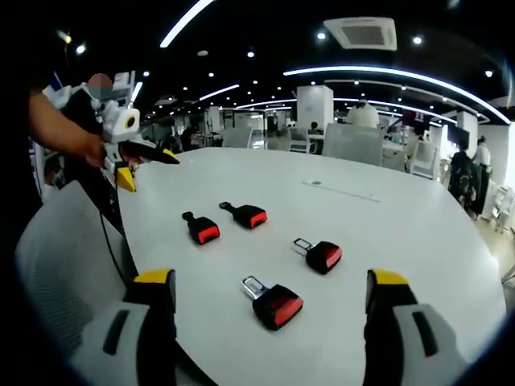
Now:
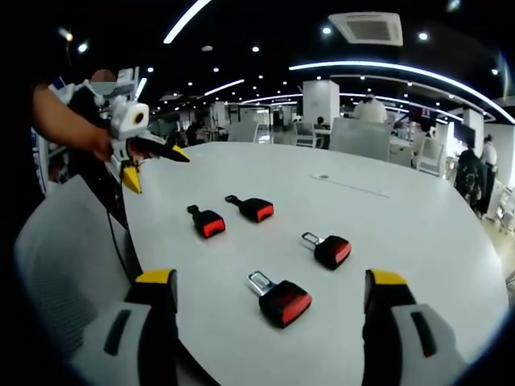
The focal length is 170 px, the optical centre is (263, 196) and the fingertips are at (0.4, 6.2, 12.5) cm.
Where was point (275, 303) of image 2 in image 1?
[268, 306]
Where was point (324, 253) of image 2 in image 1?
[315, 258]
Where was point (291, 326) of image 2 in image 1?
[284, 328]
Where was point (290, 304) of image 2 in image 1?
[282, 307]
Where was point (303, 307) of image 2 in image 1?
[295, 310]
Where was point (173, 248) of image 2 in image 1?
[168, 255]
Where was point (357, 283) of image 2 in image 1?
[348, 287]
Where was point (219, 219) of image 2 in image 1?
[213, 226]
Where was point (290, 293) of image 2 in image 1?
[282, 296]
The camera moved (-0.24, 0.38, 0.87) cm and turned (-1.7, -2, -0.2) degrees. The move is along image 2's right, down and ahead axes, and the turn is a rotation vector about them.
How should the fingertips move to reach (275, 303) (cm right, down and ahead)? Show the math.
Same point in image 1: (268, 306)
Lens distortion: too large to triangulate
Depth ~ 16.0 cm
Right of the camera ~ 1.3 cm
Down from the camera ~ 11.8 cm
From the fingertips = (right, down, depth) - fingertips = (1.3, 11.8, 16.0) - (0.4, 6.2, 12.5) = (0.9, 5.6, 3.5) cm
Between the fingers? no
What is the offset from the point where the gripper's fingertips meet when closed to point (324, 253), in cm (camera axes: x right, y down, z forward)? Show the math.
Same point in image 1: (315, 258)
Lens distortion: small
Corrected for the turn = (315, 258) rotated by (1.7, 2, 0.2) degrees = (321, 253)
Shift in x = 321 - 324 = -3 px, too small to triangulate
Depth ~ 23.1 cm
Right of the camera ~ 9.1 cm
Down from the camera ~ 8.5 cm
From the fingertips = (right, down, depth) - fingertips = (9.1, 8.5, 23.1) - (0.4, 6.2, 12.5) = (8.7, 2.3, 10.6) cm
Between the fingers? no
